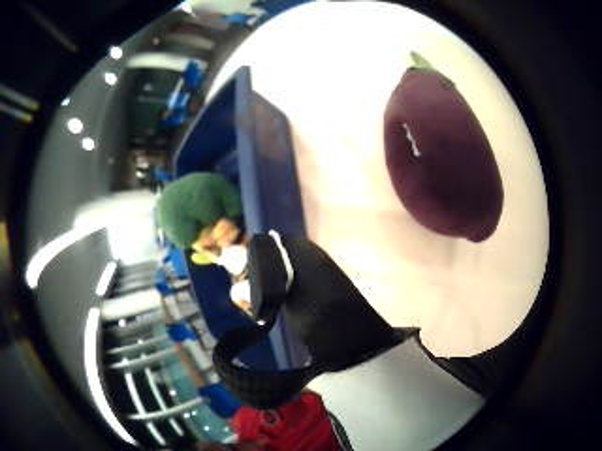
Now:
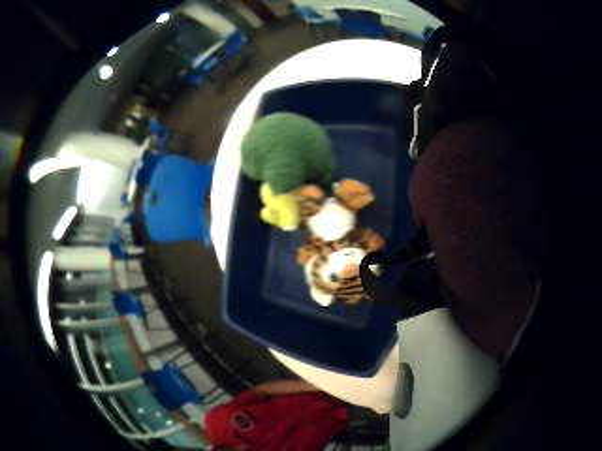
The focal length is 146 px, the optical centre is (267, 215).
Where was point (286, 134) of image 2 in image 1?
[174, 199]
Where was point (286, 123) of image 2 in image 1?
[171, 189]
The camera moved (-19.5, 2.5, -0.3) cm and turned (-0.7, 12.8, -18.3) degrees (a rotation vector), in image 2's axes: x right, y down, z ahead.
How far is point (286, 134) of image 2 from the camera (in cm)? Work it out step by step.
In image 1: (174, 199)
Lens distortion: too large to triangulate
Depth by eye ≈ 17.1 cm
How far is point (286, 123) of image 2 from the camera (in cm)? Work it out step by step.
In image 1: (171, 189)
Lens distortion: too large to triangulate
Depth by eye ≈ 16.8 cm
